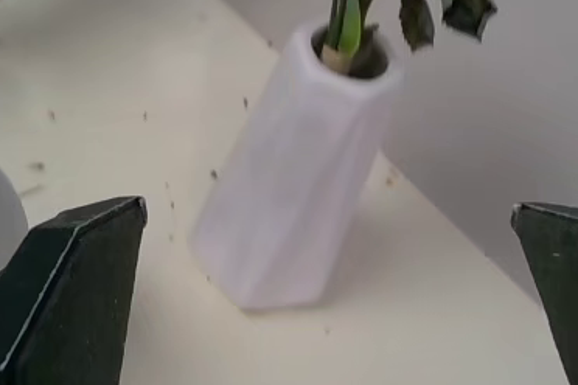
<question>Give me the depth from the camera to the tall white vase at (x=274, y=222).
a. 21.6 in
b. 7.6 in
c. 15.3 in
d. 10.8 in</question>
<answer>d. 10.8 in</answer>
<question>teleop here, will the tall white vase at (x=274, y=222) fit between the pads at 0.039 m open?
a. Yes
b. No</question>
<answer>b. No</answer>
